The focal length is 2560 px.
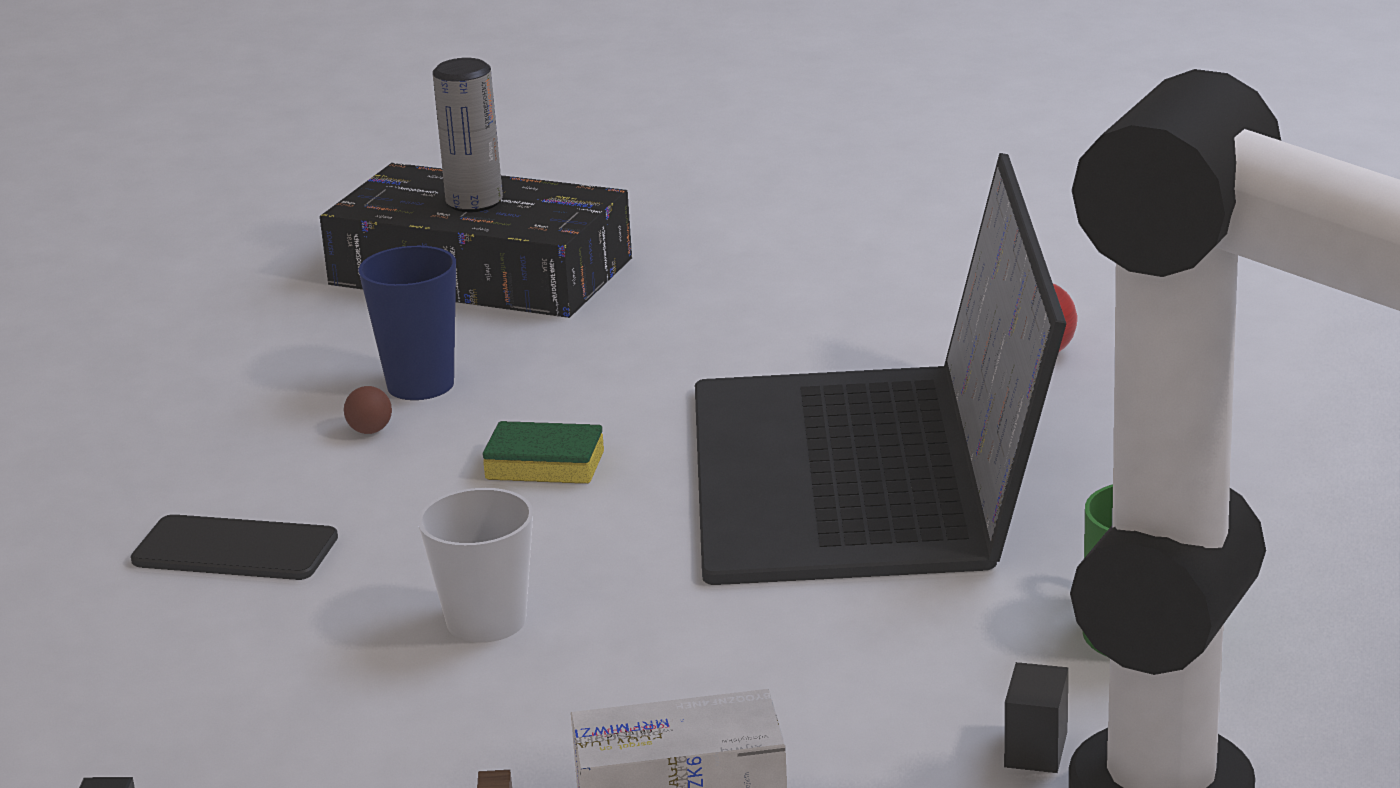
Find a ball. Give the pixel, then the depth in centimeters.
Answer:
[367, 409], 210.1 centimeters

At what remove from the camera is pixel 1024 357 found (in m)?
1.86

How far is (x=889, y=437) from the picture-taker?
204.6 centimetres

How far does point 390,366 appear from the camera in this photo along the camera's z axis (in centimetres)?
216.6

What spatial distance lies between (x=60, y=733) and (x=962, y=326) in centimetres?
79.7

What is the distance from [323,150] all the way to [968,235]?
72.2 centimetres

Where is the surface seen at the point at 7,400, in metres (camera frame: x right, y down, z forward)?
(-0.600, 0.006, 2.216)

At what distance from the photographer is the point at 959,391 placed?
2.08 metres

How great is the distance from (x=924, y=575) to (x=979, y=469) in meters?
0.12

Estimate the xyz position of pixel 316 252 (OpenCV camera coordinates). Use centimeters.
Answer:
(-37.0, -13.7, 247.1)

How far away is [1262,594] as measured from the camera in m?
1.83

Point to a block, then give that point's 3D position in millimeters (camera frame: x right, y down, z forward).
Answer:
[1036, 717], at (215, 207, 1637)

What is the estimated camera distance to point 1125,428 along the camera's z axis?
4.821 feet

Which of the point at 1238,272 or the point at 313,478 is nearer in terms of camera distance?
the point at 313,478

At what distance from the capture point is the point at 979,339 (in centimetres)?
203.1

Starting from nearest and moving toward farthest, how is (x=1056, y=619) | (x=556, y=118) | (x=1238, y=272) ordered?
(x=1056, y=619)
(x=1238, y=272)
(x=556, y=118)

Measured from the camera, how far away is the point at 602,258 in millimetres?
2355

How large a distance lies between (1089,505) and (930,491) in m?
0.23

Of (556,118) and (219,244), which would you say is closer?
(219,244)
